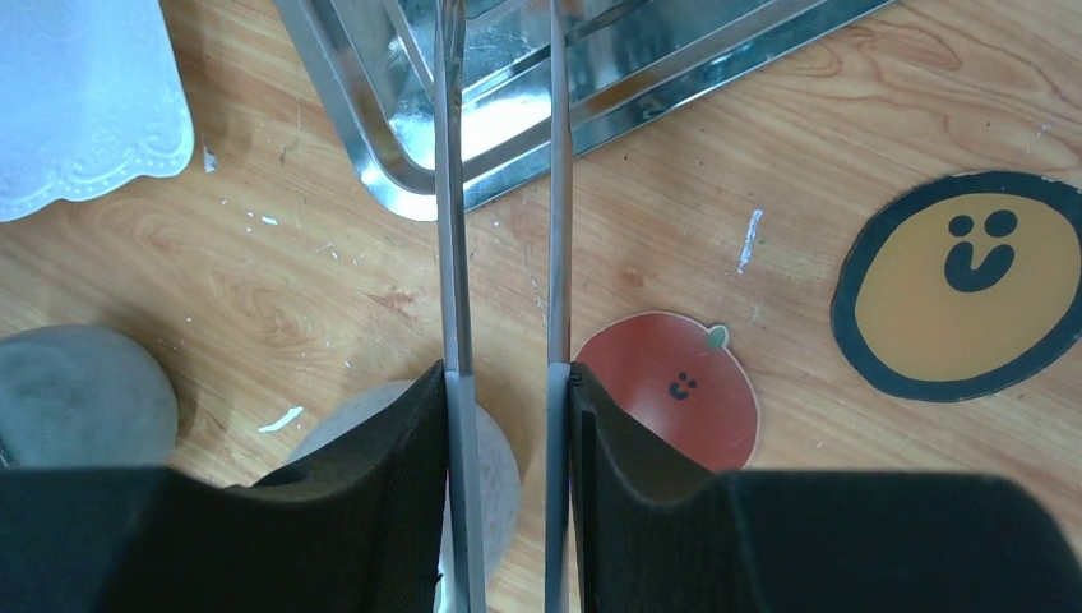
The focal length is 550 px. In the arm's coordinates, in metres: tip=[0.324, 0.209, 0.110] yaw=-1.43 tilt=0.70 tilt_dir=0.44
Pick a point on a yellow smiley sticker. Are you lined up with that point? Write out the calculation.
Yellow smiley sticker: at (956, 312)
Where the gripper would land if it went straight down: (574, 305)
Offset right in the image ~ 0.145 m
Offset up in the image ~ 0.006 m
Image right, in the arm's axes = (cos(yaw), sin(yaw)) = (cos(-1.43), sin(-1.43)) = (0.140, -0.990)
Image up, in the arm's axes = (-sin(yaw), cos(yaw)) = (0.990, 0.140)
Move = offset right * image right + offset up * image up = 0.145 * (0.140, -0.990) + 0.006 * (0.990, 0.140) = (0.026, -0.143) m
Goal = tip + move = (0.324, 0.209) + (0.026, -0.143) = (0.350, 0.066) m
Length of the move = sqrt(0.026**2 + (-0.143)**2) = 0.145 m
Lined up (within 0.02 m)? 0.145 >= 0.02, so no
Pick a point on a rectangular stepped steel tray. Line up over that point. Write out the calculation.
Rectangular stepped steel tray: at (655, 50)
Where the gripper would land if it went straight down: (574, 305)
Offset right in the image ~ 0.030 m
Offset up in the image ~ 0.102 m
Image right, in the arm's axes = (cos(yaw), sin(yaw)) = (cos(-1.43), sin(-1.43)) = (0.140, -0.990)
Image up, in the arm's axes = (-sin(yaw), cos(yaw)) = (0.990, 0.140)
Move = offset right * image right + offset up * image up = 0.030 * (0.140, -0.990) + 0.102 * (0.990, 0.140) = (0.105, -0.015) m
Goal = tip + move = (0.324, 0.209) + (0.105, -0.015) = (0.429, 0.194) m
Length of the move = sqrt(0.105**2 + (-0.015)**2) = 0.106 m
Lined up before moving (within 0.02 m)? 0.106 >= 0.02, so no
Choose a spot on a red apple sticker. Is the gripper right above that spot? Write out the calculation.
Red apple sticker: at (659, 358)
Where the gripper would land if it went straight down: (574, 305)
Offset right in the image ~ 0.037 m
Offset up in the image ~ -0.020 m
Image right, in the arm's axes = (cos(yaw), sin(yaw)) = (cos(-1.43), sin(-1.43)) = (0.140, -0.990)
Image up, in the arm's axes = (-sin(yaw), cos(yaw)) = (0.990, 0.140)
Move = offset right * image right + offset up * image up = 0.037 * (0.140, -0.990) + (-0.020) * (0.990, 0.140) = (-0.015, -0.039) m
Goal = tip + move = (0.324, 0.209) + (-0.015, -0.039) = (0.309, 0.170) m
Length of the move = sqrt((-0.015)**2 + (-0.039)**2) = 0.042 m
Lined up (within 0.02 m)? 0.042 >= 0.02, so no
